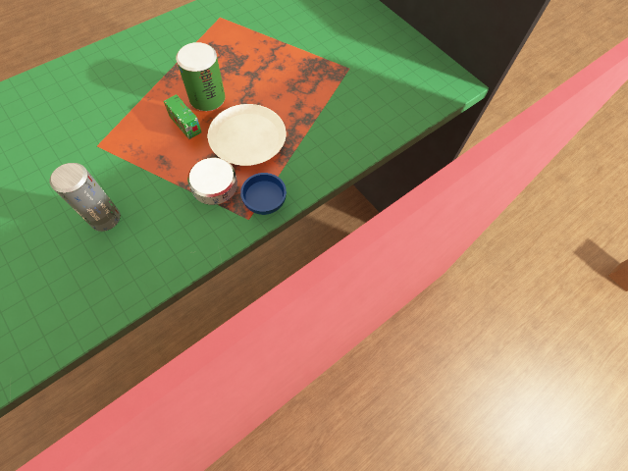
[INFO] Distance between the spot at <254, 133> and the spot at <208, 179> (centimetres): 15
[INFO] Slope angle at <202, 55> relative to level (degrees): 0
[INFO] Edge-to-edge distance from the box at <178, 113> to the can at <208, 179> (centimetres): 8
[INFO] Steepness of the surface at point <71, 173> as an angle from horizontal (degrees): 0
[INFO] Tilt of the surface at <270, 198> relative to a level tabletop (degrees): 0
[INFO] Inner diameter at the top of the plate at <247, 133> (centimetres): 15
